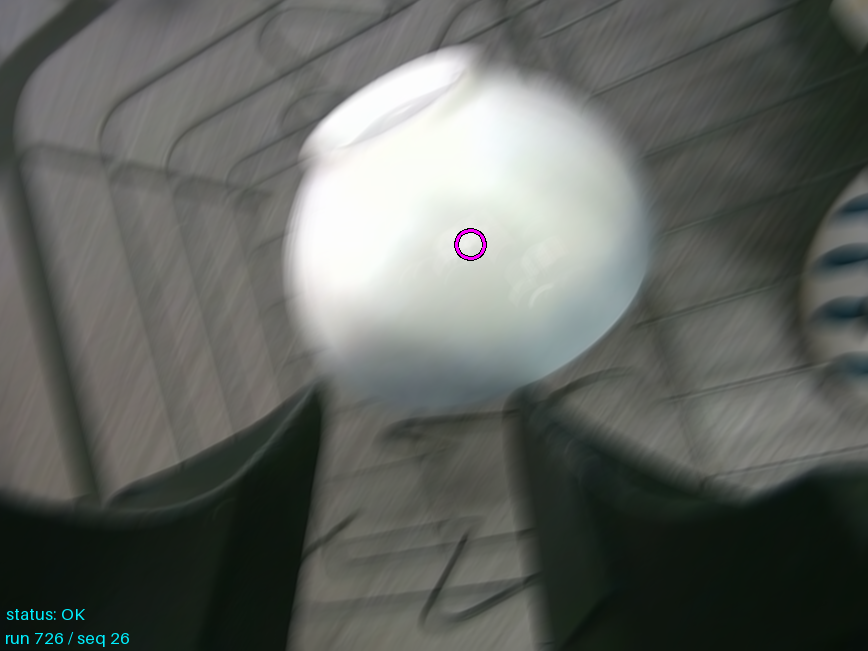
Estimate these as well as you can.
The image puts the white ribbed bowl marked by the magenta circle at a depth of 12.5 centimetres.
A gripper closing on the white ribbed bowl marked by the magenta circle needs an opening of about 9.8 centimetres.
